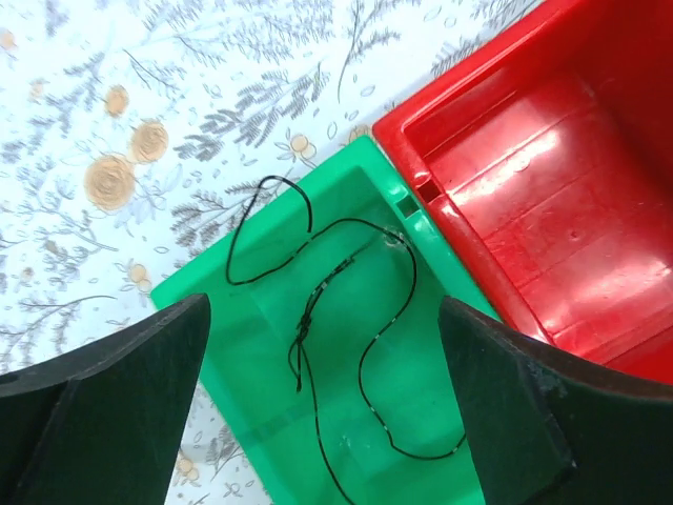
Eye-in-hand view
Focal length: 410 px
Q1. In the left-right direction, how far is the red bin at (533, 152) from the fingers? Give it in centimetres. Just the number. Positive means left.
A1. -11.2

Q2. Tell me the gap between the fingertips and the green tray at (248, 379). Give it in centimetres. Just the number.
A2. 7.1

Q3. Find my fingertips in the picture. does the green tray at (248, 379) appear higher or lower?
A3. lower

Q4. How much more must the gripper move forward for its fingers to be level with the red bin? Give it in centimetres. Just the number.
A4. 10.4

